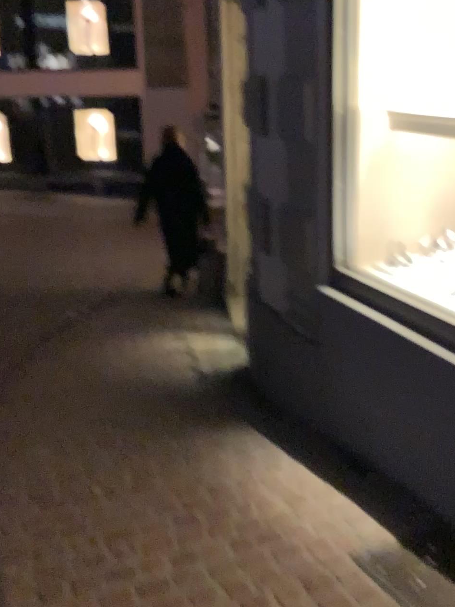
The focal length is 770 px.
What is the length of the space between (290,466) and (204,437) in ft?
1.54

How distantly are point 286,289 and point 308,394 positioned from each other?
0.46 metres

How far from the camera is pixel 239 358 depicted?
14.4 ft

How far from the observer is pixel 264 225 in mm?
3476

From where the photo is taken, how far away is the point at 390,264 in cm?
306

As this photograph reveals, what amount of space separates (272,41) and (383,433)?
1.62m

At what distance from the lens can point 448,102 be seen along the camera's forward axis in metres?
3.05

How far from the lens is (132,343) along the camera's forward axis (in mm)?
4736

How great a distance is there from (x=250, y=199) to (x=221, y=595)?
1.93 m

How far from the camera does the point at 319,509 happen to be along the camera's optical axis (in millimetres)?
2562

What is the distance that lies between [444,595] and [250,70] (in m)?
2.19

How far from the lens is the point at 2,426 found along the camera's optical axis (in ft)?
11.5

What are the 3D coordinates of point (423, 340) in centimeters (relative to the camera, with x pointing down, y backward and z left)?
(12, -246, -63)

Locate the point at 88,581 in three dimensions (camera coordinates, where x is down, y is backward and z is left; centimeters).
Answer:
(80, -227, 40)

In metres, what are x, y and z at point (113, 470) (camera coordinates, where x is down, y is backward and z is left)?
(0.63, -2.98, 0.43)

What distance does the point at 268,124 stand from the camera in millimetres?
3242

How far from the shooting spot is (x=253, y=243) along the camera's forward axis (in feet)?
11.8
